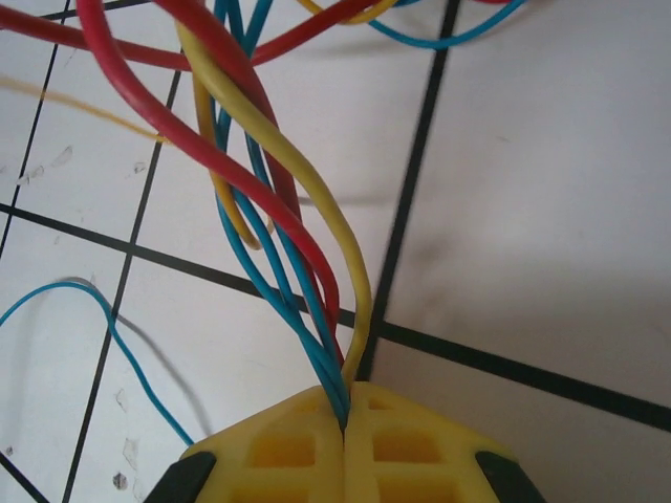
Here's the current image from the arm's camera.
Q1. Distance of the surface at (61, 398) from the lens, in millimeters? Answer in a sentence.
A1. Measured from the camera, the surface at (61, 398) is 158 millimeters away.

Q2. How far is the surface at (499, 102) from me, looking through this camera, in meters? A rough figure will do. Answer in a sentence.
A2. From the viewpoint of this photo, the surface at (499, 102) is 0.09 meters away.

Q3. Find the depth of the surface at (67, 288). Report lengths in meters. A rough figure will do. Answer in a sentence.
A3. From the lens, the surface at (67, 288) is about 0.17 meters away.

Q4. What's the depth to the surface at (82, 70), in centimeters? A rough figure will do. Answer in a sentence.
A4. The surface at (82, 70) appears at a camera distance of 19 centimeters.

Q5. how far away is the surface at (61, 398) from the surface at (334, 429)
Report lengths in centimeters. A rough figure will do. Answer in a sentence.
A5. The distance separating the surface at (334, 429) and the surface at (61, 398) is roughly 14 centimeters.

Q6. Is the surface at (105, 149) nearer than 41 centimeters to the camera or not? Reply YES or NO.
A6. YES.

